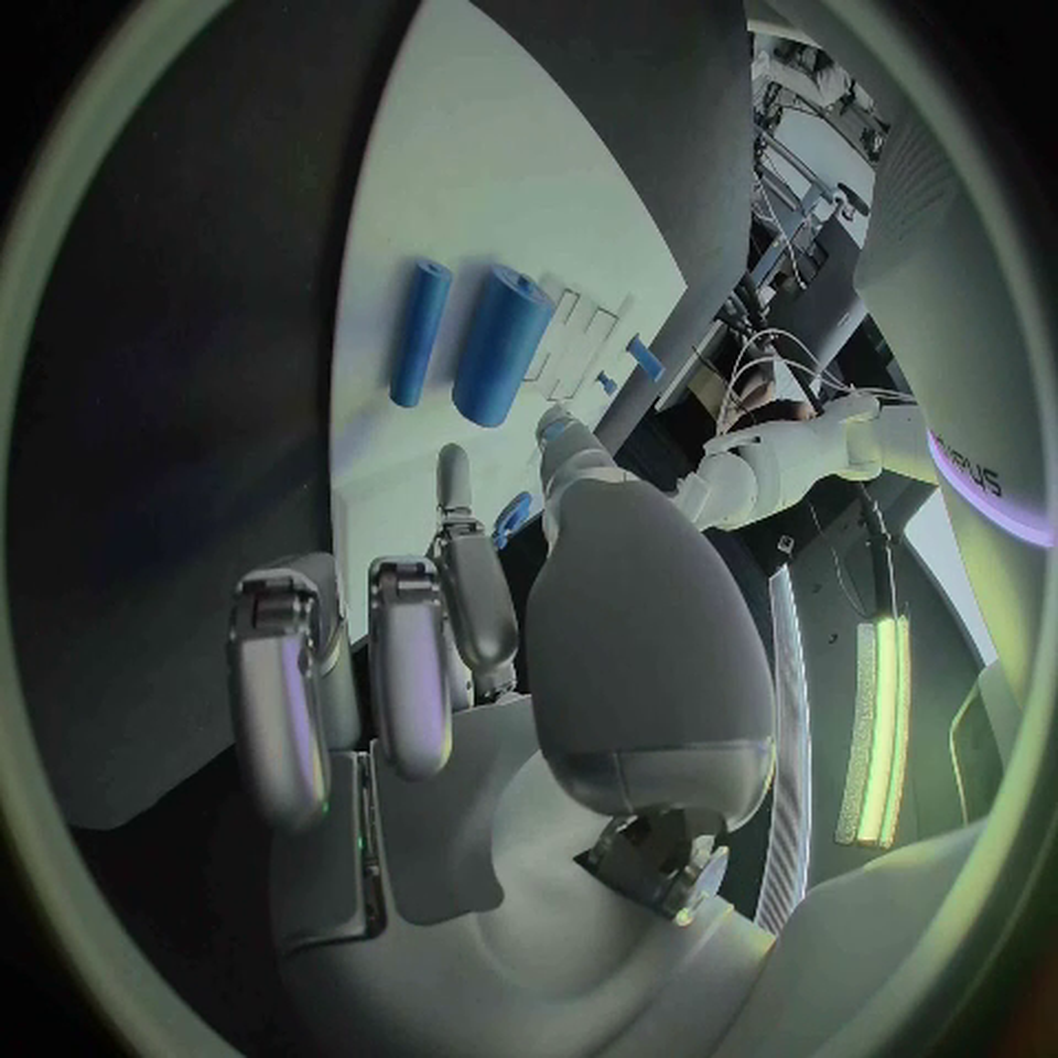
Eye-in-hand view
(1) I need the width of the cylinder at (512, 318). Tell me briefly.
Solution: roughly 2.8 cm
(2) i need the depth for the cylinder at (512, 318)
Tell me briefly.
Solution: 11.0 cm, roughly.
